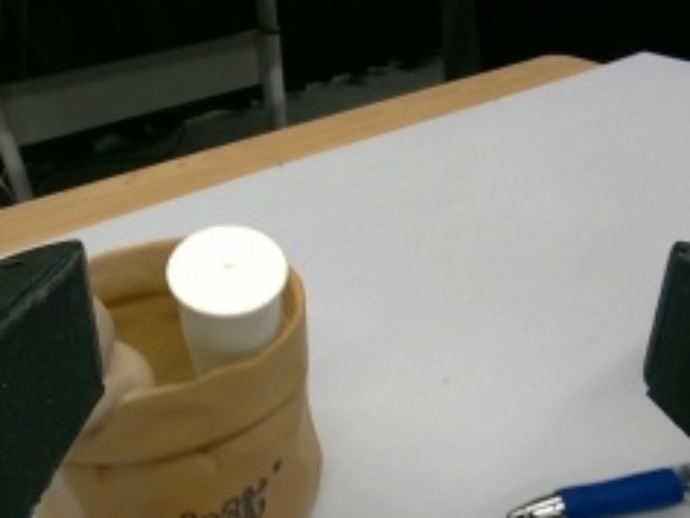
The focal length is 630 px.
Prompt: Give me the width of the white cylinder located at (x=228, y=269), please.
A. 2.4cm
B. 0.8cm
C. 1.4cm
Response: A. 2.4cm

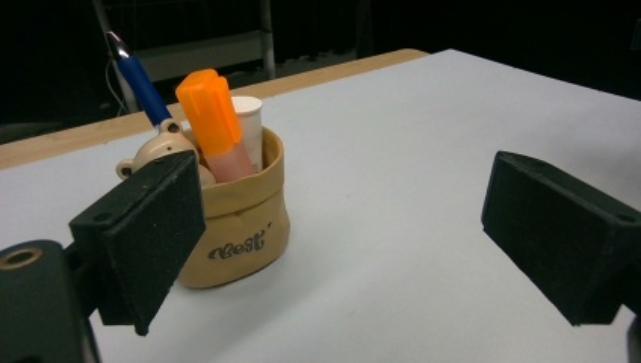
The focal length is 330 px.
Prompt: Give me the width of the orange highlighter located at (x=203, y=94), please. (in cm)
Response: 2.1cm

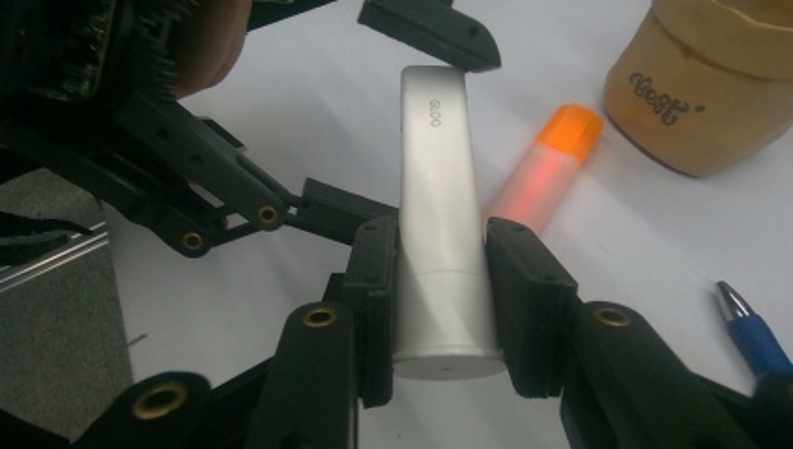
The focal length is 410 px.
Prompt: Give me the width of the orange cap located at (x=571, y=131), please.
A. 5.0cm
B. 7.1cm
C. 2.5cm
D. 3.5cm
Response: C. 2.5cm

